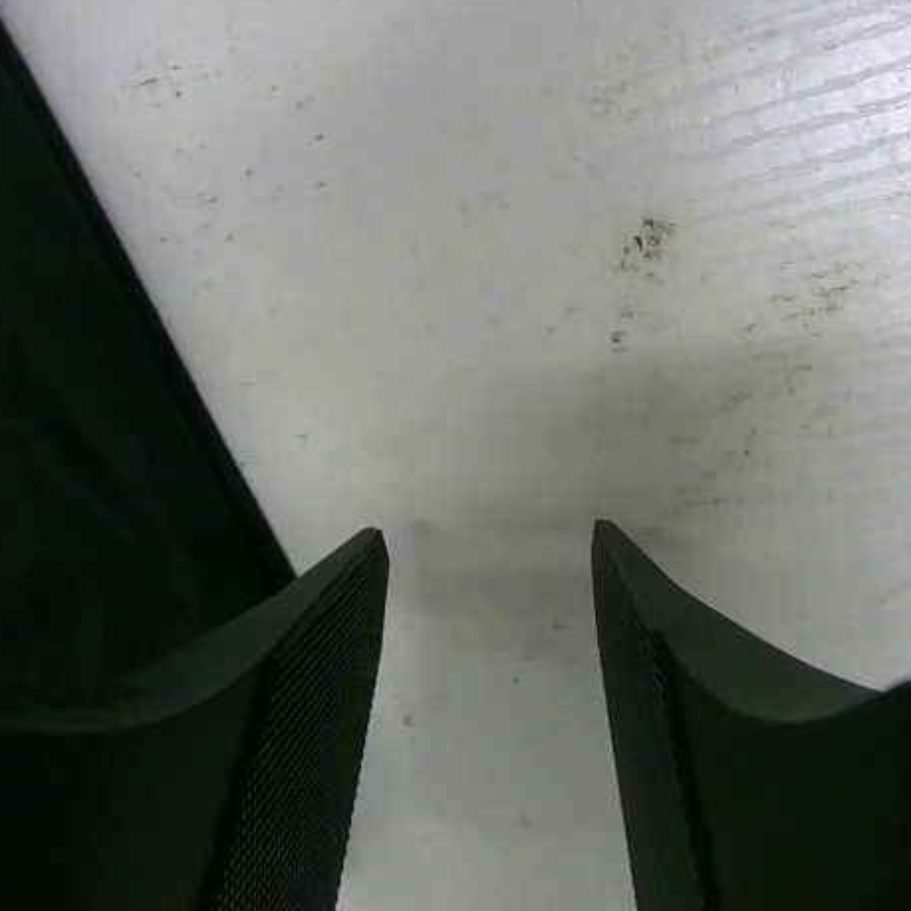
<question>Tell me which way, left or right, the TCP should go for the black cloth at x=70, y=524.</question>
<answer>Left.</answer>
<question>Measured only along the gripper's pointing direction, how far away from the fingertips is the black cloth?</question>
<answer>About 0.03 m.</answer>
